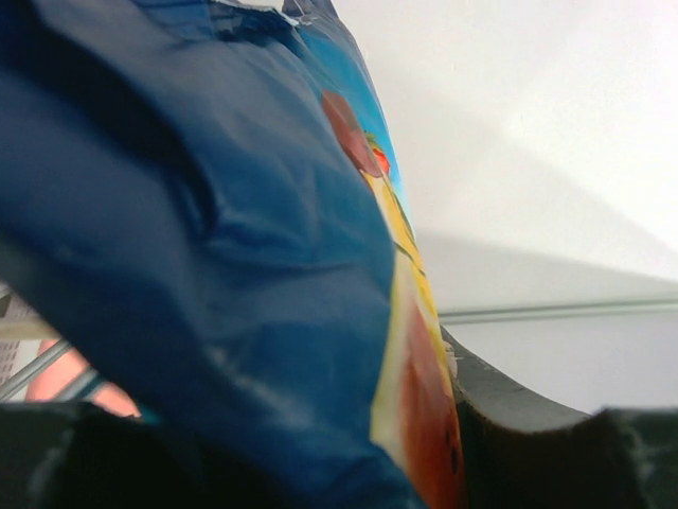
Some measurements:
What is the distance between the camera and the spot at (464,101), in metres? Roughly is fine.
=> 0.50 m
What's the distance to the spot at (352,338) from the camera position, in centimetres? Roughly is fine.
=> 7 cm
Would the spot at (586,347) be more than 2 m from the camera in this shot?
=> no
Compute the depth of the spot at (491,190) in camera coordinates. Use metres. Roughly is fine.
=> 0.63 m
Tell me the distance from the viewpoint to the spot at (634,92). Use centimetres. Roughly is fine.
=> 48 cm
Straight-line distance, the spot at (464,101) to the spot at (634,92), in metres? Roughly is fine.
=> 0.18 m
